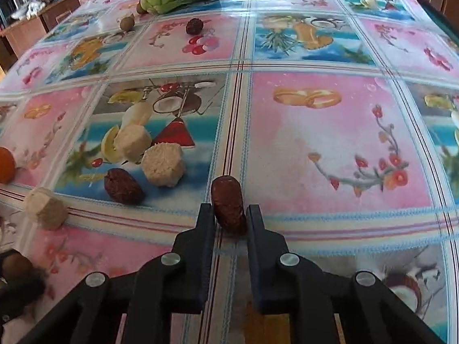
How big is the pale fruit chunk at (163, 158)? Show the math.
Physical size ~ 2.6 cm
Edges: (163, 142), (163, 185)
Apparent size = 185 - 142 = 43 px
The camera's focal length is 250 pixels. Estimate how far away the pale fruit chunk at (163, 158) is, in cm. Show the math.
Depth = focal length * physical size / apparent size = 250 * 2.6 / 43 = 15.1 cm
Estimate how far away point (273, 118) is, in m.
0.17
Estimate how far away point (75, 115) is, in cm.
20.9
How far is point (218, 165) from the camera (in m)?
0.15
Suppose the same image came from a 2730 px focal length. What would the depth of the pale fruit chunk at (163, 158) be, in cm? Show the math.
Depth = focal length * physical size / apparent size = 2730 * 2.6 / 43 = 165.1 cm
